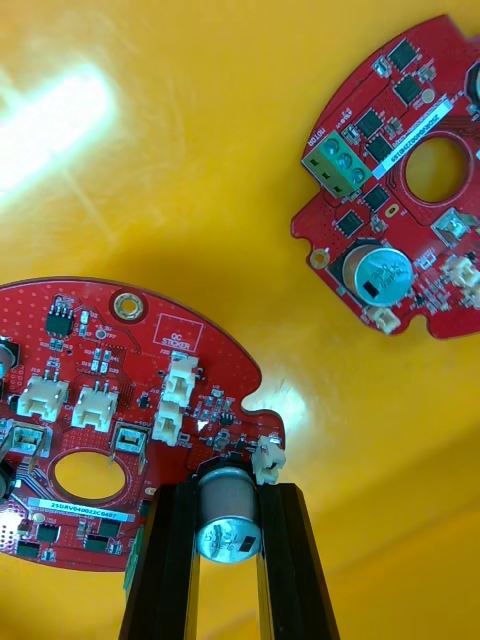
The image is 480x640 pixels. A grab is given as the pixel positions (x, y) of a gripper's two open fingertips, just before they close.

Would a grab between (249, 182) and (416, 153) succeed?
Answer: Yes

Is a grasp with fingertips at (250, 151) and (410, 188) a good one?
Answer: Yes

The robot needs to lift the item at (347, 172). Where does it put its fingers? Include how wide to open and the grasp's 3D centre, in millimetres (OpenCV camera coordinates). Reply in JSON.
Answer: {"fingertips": [[293, 206], [373, 128]], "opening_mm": 30, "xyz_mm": [29, -41, 112]}

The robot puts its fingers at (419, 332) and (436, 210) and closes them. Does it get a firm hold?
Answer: No

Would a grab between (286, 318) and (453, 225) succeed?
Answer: Yes

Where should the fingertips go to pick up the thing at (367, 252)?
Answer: [[338, 326], [399, 211]]

